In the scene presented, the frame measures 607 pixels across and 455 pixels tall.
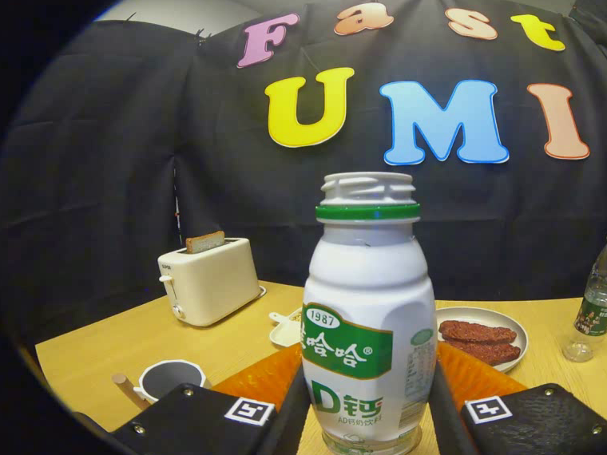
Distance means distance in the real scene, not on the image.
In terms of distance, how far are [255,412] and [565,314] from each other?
55.3 cm

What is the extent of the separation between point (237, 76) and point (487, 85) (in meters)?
0.976

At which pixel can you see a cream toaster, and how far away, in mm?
[210,282], 517 mm

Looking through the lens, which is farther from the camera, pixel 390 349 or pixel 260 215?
pixel 260 215

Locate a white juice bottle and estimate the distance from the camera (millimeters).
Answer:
[370,315], 75 millimeters

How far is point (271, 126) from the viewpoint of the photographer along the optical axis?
0.866 meters

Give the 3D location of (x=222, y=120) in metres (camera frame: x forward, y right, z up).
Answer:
(0.985, -0.369, 0.507)

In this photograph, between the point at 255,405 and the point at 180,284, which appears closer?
the point at 255,405

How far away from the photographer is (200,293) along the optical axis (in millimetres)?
492

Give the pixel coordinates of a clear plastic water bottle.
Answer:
(597, 296)

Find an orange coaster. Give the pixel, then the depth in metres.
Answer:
(485, 381), 0.068 metres

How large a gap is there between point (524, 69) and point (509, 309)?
0.786 meters

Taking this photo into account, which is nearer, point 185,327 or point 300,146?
point 185,327

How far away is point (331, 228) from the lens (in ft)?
0.293

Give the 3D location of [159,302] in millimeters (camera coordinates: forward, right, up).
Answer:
(684, -459, -243)

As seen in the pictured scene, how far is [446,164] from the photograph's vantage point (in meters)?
0.602

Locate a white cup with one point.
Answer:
(169, 378)

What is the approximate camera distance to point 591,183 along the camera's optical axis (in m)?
0.374

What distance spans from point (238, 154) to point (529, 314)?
104.3cm

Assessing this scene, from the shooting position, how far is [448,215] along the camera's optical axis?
0.617 meters

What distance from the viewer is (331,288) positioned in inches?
3.31

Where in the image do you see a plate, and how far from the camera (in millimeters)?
[517,326], 275 millimeters

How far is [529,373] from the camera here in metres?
0.193
